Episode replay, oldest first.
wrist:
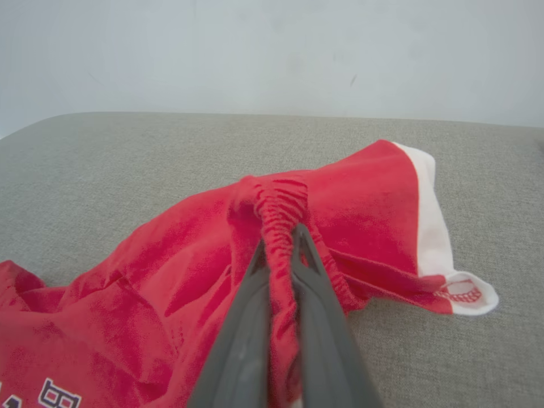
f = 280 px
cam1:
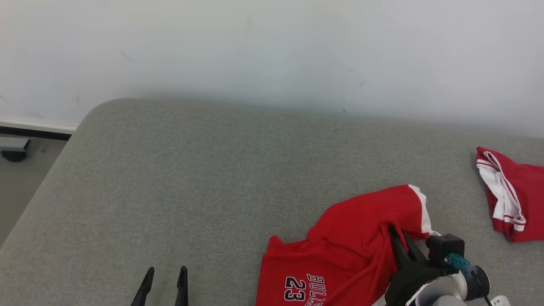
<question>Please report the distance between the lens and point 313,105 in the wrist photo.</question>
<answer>0.516 m</answer>
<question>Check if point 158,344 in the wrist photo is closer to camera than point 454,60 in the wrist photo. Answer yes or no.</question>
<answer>yes</answer>
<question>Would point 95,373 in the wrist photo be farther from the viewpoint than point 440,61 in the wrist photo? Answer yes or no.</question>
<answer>no</answer>
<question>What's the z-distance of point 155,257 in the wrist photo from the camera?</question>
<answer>0.164 m</answer>
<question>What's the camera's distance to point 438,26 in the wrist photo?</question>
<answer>0.382 m</answer>
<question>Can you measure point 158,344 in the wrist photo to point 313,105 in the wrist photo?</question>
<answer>0.472 m</answer>
